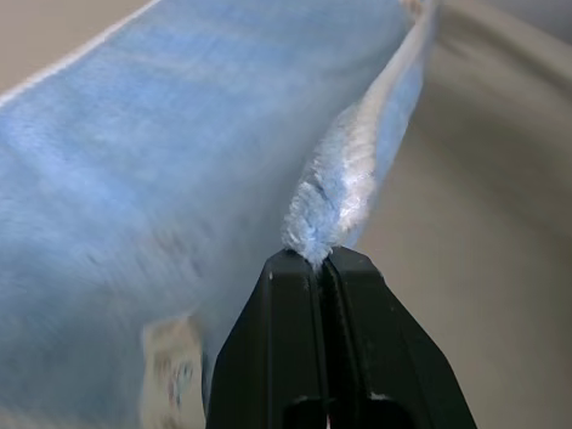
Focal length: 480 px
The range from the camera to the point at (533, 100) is 41.0 cm.
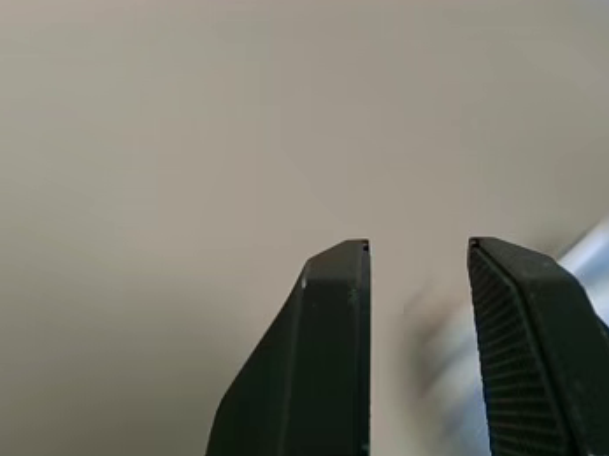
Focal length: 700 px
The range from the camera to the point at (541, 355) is 6.7 cm.
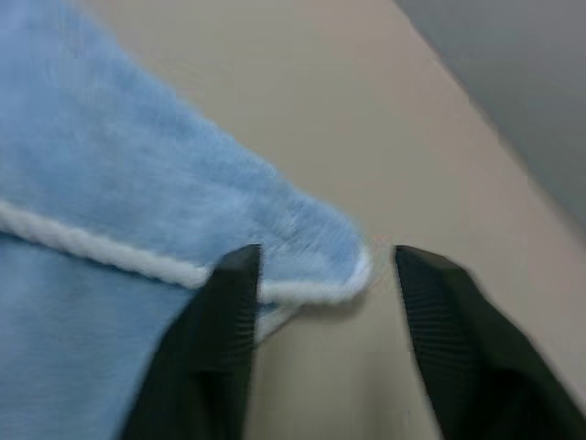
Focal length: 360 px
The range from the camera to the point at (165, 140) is 14.2 cm.
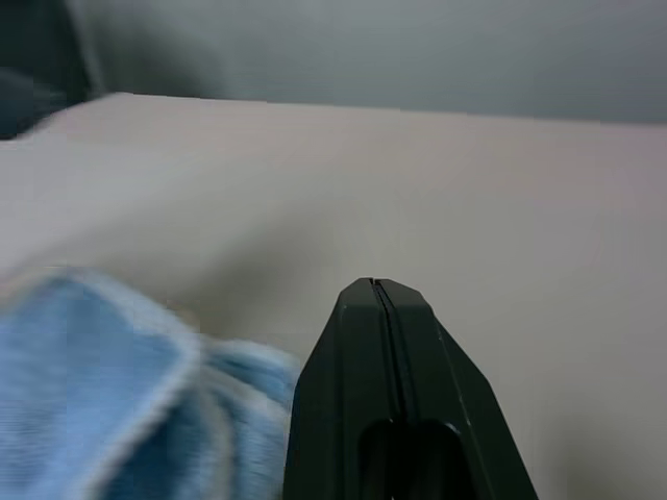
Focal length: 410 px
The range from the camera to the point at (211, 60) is 84.5 cm.
